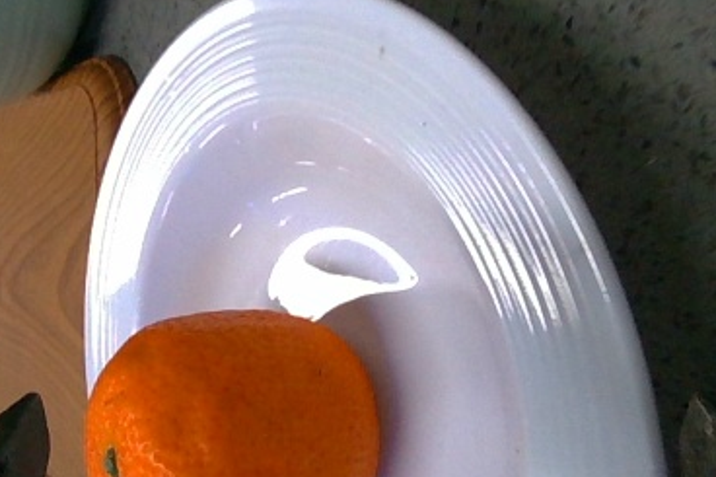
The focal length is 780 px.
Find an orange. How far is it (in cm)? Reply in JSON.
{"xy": [230, 417], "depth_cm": 17.1}
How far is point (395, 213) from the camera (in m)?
0.196
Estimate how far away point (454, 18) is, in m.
0.187
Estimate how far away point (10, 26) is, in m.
0.316
